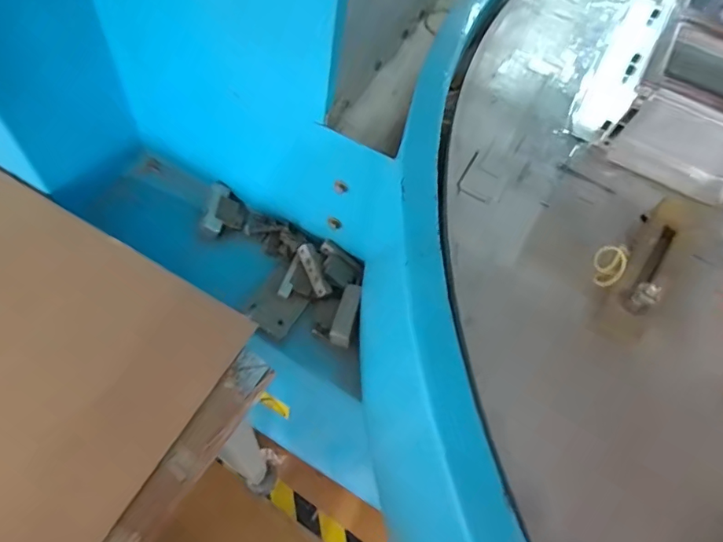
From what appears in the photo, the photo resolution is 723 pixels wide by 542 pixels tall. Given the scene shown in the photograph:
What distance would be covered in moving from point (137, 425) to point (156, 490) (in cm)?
25.3

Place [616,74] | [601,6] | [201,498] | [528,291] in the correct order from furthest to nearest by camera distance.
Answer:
[201,498] → [601,6] → [616,74] → [528,291]

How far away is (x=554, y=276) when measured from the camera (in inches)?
14.71

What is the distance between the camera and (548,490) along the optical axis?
0.304 m

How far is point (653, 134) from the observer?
421 mm

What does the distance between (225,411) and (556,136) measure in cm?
38.1

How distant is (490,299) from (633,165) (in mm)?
195

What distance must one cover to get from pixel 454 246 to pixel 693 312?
16.5cm

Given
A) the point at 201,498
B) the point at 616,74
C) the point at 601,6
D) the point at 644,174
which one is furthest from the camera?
the point at 201,498

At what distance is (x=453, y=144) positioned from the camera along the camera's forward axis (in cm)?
42.3

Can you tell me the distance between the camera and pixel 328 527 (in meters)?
1.069

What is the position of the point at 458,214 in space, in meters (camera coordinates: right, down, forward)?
(0.074, -0.044, 0.387)

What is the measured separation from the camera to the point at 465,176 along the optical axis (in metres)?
0.409

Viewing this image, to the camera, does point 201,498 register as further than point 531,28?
Yes

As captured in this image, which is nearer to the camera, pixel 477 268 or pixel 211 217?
pixel 477 268

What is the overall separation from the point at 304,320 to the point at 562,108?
0.333m

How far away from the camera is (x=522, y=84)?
47.6 centimetres

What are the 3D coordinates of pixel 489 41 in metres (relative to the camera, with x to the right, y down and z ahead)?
(0.125, -0.229, 0.500)

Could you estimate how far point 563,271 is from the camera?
376mm

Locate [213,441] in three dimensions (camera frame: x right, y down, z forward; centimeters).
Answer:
(-13.0, 14.9, 41.4)

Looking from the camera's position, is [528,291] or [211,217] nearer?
[528,291]

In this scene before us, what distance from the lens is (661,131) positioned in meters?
0.418

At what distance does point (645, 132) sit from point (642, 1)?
23.8 centimetres
